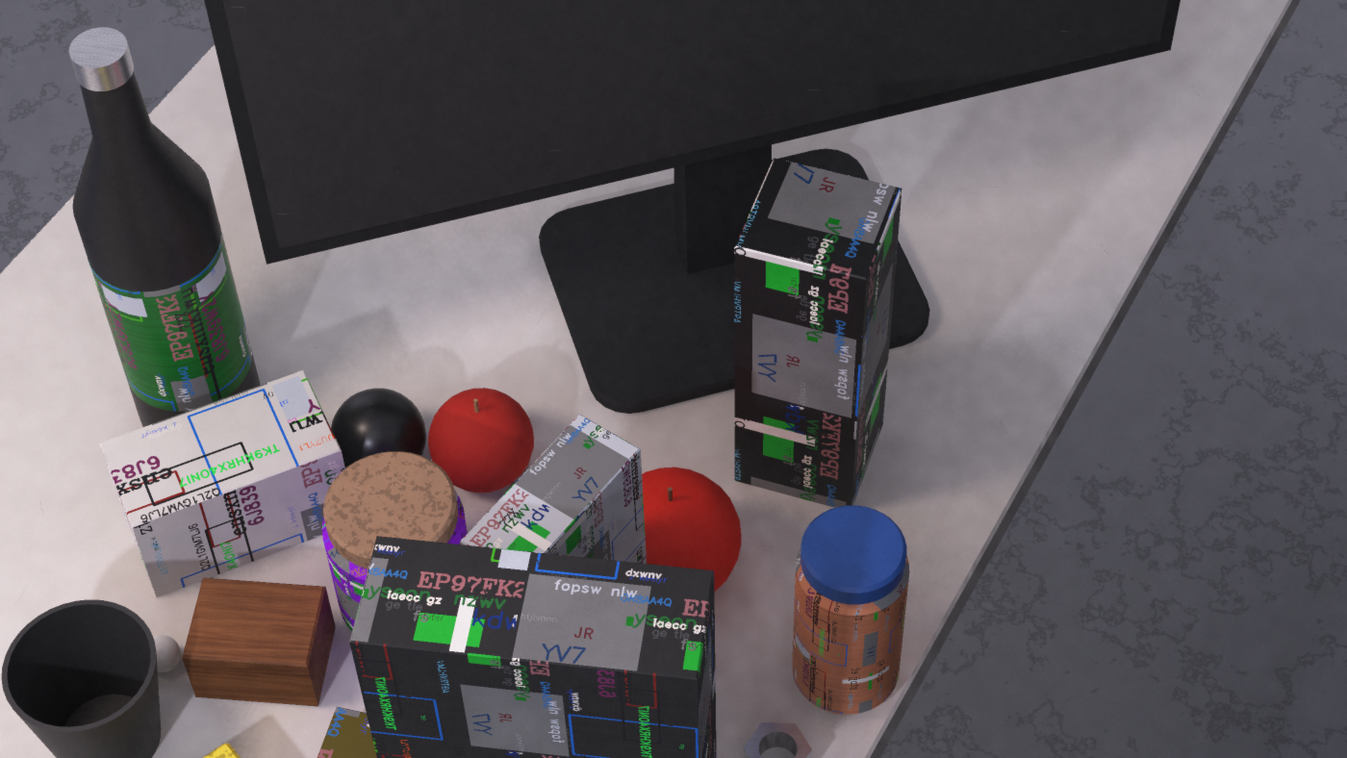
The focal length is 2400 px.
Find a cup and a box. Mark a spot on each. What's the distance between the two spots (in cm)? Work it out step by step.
Cup: pixel (87, 681), depth ≈ 133.3 cm
Box: pixel (225, 481), depth ≈ 134.8 cm
Gap in the image plane ≈ 13.3 cm
Depth gap = 134.8 - 133.3 = 1.5 cm
Total distance = sqrt(gap in the image plane^2 + depth gap^2) = sqrt(13.3^2 + 1.5^2) = 13.4 cm
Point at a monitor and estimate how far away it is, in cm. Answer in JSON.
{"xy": [610, 109], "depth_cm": 136.9}
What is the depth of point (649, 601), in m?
1.132
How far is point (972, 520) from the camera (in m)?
1.410
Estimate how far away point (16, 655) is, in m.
1.280
